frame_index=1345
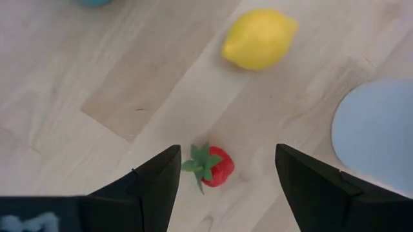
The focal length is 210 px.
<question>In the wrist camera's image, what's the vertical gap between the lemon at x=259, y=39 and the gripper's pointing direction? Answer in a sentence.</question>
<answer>To bring the jaws onto the lemon at x=259, y=39 vertically in the wrist view, the gripper should travel 0.055 m up.</answer>
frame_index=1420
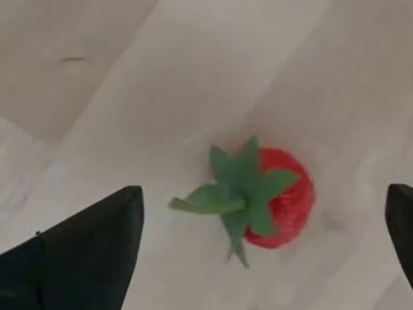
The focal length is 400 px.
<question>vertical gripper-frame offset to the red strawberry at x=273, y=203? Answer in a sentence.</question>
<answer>Relative to where the jaws point in the wrist view, the red strawberry at x=273, y=203 is 0.007 m down.</answer>
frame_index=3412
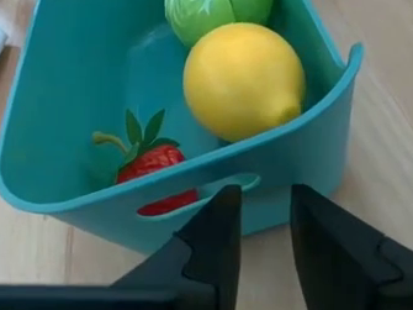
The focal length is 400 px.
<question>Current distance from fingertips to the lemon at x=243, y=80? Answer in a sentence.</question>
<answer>The gap between the jaw tips and the lemon at x=243, y=80 is about 0.037 m.</answer>
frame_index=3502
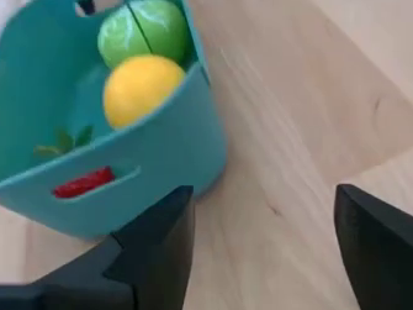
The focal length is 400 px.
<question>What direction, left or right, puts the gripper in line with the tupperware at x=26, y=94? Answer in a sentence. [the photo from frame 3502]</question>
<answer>Relative to the gripper, the tupperware at x=26, y=94 is on the left.</answer>
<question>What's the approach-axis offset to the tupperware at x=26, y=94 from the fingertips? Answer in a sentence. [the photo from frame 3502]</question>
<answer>The axial distance from the jaws to the tupperware at x=26, y=94 is 0.108 m.</answer>
